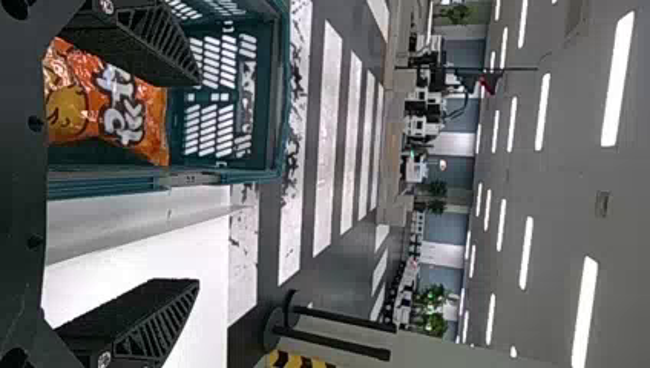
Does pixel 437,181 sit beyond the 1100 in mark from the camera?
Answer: No.
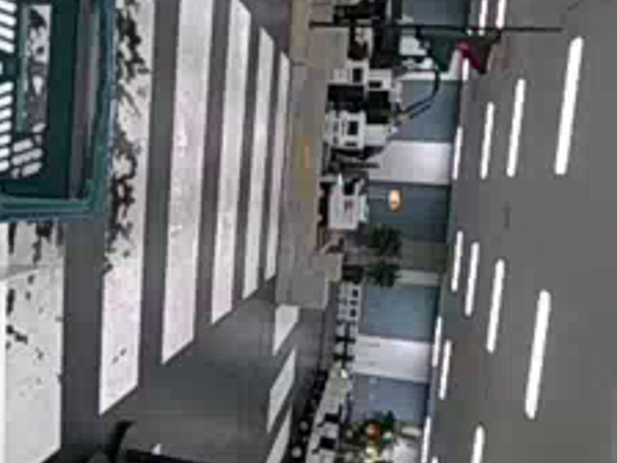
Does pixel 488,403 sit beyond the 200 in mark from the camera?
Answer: Yes.
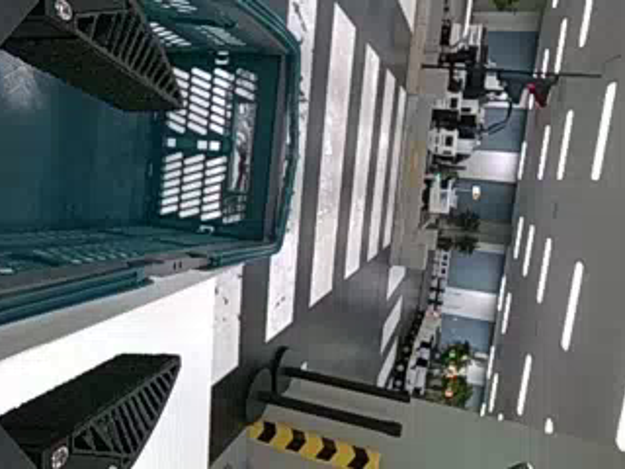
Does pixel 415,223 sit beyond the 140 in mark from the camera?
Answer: Yes.
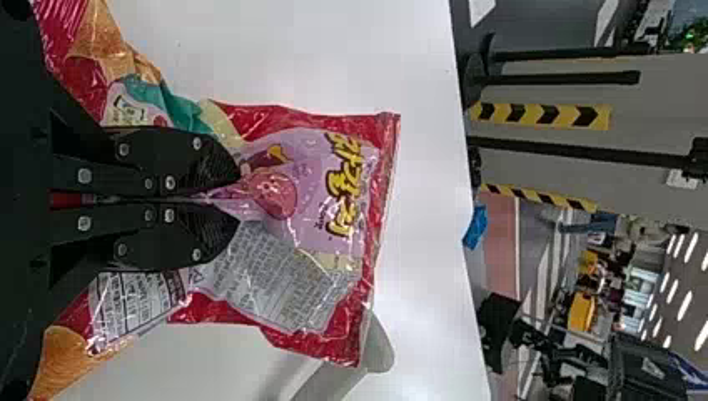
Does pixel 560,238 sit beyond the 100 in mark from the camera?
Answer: Yes.
